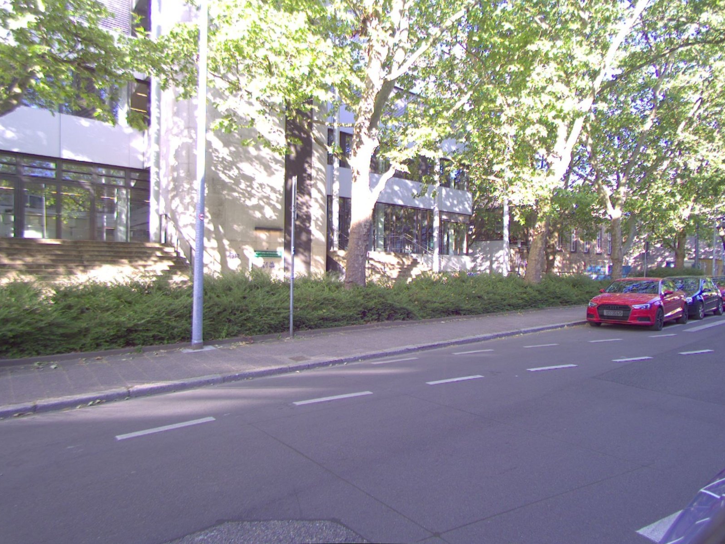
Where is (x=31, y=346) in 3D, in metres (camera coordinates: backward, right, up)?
(-6.60, -4.93, -1.07)

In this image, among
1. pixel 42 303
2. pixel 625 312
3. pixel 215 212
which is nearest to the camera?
pixel 42 303

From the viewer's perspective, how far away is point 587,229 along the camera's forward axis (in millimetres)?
47541

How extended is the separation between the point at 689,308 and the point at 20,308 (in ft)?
55.6

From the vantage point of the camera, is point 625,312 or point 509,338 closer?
point 509,338

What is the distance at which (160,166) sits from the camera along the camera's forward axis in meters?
17.4

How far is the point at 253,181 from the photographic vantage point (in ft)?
57.5

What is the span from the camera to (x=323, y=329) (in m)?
9.95

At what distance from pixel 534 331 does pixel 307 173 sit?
11.5 meters

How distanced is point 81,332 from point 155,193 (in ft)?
32.7

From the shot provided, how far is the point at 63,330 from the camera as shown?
22.6 ft

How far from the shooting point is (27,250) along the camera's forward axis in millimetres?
12983

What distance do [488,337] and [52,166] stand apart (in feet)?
58.9

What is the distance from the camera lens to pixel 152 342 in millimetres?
7752

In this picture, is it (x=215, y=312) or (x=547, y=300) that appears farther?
(x=547, y=300)

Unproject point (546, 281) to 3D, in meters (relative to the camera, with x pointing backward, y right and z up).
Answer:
(-17.40, 7.06, -0.34)

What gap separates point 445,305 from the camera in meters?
12.9

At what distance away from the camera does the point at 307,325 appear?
986 centimetres

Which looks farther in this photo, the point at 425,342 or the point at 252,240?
the point at 252,240

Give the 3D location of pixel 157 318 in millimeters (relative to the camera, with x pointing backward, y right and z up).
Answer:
(-7994, -3668, -791)

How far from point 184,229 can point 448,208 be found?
21127mm

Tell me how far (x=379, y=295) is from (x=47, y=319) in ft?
22.6

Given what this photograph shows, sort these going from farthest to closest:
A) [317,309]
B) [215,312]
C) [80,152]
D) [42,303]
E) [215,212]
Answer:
[80,152] > [215,212] > [317,309] > [215,312] > [42,303]
